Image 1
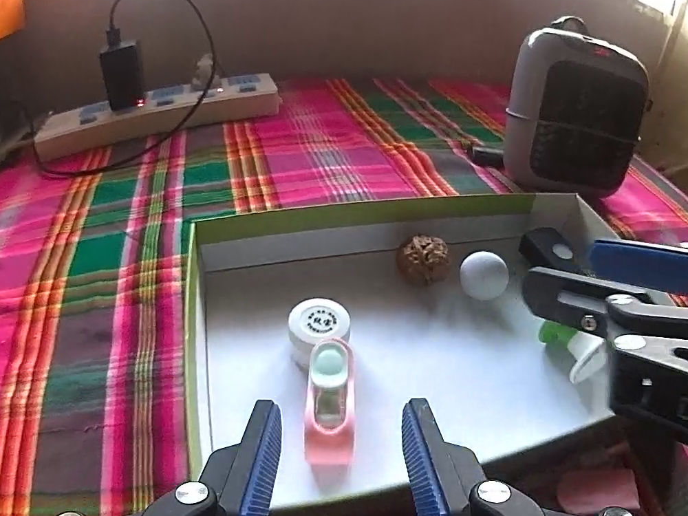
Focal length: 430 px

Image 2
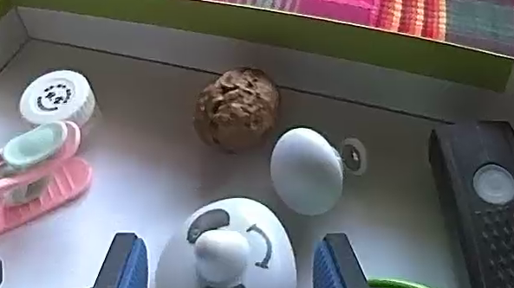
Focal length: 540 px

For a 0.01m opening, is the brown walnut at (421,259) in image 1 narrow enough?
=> No.
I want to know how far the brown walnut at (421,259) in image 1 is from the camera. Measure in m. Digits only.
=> 0.212
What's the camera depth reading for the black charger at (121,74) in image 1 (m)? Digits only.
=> 0.328
